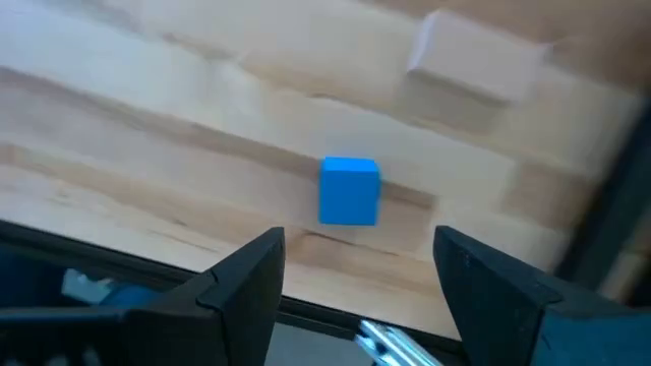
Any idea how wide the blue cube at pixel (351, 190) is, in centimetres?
3.2

